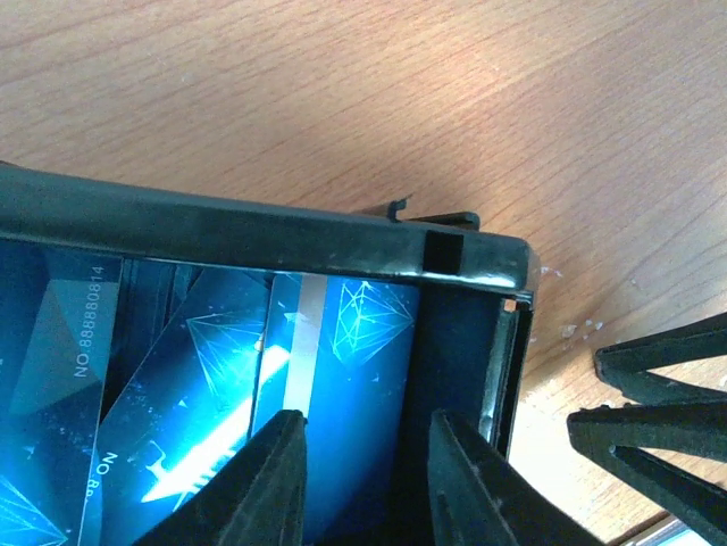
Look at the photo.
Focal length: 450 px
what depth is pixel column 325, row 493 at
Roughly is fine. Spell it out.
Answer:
Fourteen centimetres
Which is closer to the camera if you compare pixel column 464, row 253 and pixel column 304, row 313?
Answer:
Pixel column 464, row 253
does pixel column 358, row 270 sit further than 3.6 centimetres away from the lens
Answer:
Yes
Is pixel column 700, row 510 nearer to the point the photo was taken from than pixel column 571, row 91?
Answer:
Yes
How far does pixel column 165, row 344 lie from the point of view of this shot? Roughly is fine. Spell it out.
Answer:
Twelve centimetres
